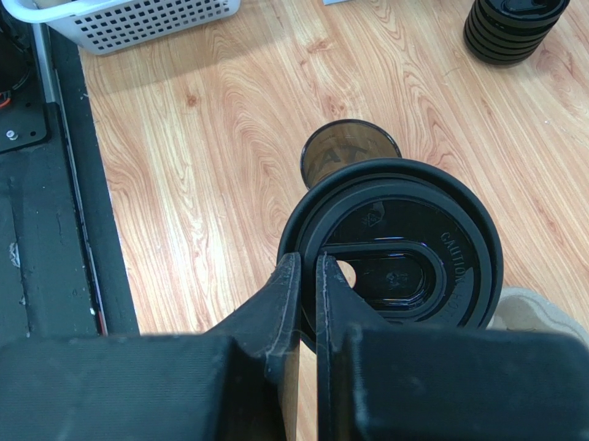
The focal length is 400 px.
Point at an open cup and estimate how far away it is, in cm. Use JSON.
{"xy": [347, 152], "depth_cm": 34.4}
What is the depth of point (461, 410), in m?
0.030
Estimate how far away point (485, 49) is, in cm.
45.7
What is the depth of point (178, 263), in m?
0.411
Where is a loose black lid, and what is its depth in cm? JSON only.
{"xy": [436, 229], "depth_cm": 14.2}
